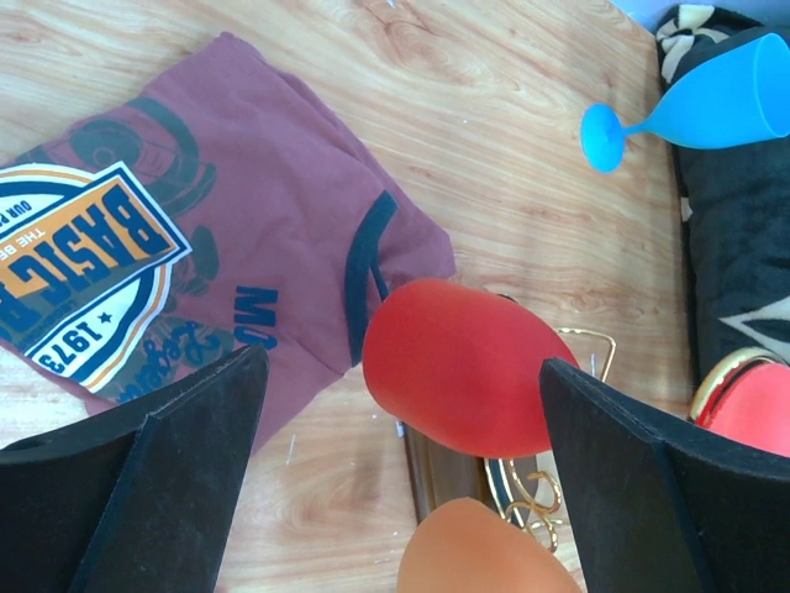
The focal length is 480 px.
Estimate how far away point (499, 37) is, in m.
0.453
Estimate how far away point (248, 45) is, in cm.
30.8
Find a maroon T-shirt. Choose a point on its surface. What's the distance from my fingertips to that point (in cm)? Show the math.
Where the fingertips would meet: pixel (400, 361), depth ≈ 14.9 cm
Maroon T-shirt: pixel (212, 216), depth ≈ 29.2 cm
Forward = object depth - fingertip depth = 29.2 - 14.9 = 14.3 cm
Right of the fingertips ≈ -11.5 cm
Down from the fingertips ≈ -7.0 cm
Distance = sqrt(forward^2 + right^2 + down^2) = sqrt(14.3^2 + (-11.5)^2 + (-7.0)^2) = 19.6 cm
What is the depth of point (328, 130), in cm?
33.4
